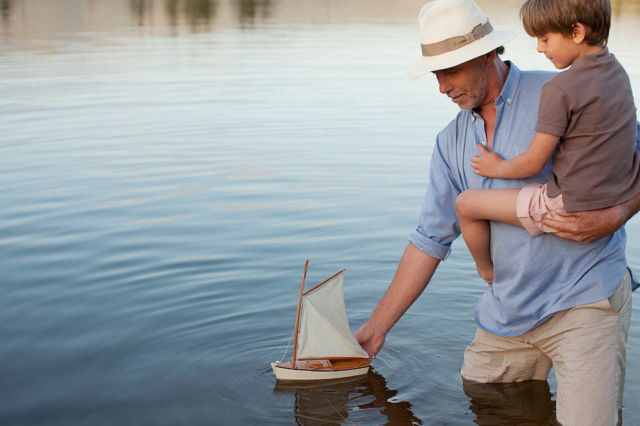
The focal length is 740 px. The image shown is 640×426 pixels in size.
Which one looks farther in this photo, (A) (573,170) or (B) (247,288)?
(B) (247,288)

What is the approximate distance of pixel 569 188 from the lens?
346cm

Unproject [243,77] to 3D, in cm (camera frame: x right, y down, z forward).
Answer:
(-184, -327, 1782)

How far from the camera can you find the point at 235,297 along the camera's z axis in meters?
6.13

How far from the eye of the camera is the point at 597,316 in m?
3.62

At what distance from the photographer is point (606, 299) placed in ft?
11.8

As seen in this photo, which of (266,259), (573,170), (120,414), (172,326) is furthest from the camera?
(266,259)

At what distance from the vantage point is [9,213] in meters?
8.19

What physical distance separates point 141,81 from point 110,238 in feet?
34.8

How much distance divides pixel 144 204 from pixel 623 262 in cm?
595

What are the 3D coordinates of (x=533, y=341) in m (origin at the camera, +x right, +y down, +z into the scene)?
(1.14, 0.69, 3.95)

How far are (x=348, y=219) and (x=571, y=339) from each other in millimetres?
4485

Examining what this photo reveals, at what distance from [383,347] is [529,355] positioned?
4.36ft

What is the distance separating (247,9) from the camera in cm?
3898

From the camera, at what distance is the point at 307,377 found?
15.2 feet

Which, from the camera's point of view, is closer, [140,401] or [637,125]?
[637,125]

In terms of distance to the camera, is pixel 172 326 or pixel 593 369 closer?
pixel 593 369

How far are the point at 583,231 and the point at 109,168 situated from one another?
25.2 feet

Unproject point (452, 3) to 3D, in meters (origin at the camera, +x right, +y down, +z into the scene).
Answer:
(0.68, -1.08, 3.80)

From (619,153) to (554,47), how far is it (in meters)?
0.59

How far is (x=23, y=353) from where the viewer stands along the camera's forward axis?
5.22 m

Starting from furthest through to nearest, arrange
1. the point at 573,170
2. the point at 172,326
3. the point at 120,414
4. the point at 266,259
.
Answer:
the point at 266,259 → the point at 172,326 → the point at 120,414 → the point at 573,170

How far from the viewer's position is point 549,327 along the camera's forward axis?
381 cm
